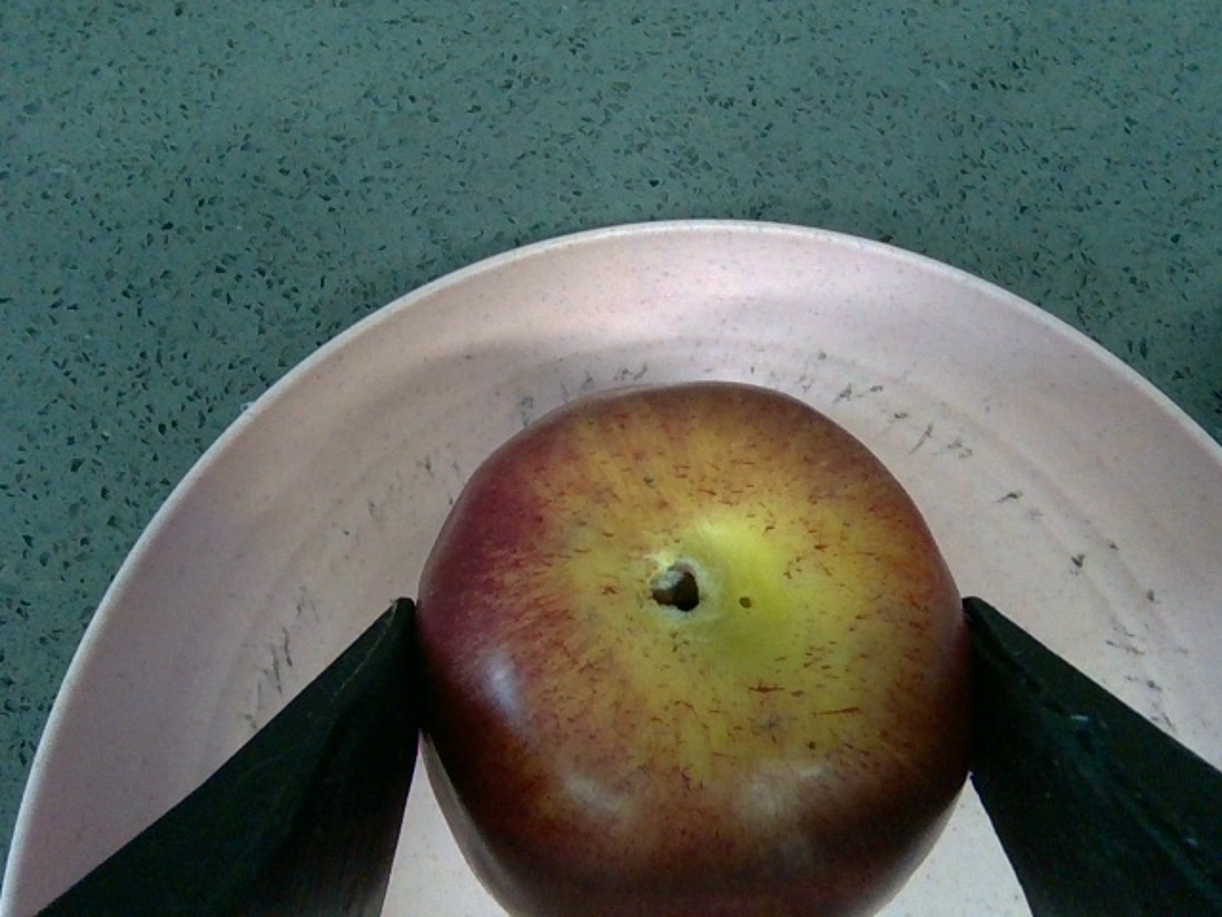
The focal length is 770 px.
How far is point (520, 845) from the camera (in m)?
0.079
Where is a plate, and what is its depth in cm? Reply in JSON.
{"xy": [1066, 488], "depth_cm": 15.6}
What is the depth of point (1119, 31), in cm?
21.6
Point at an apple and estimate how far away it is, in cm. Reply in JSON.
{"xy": [694, 629], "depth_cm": 8.1}
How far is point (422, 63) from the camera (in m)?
0.199
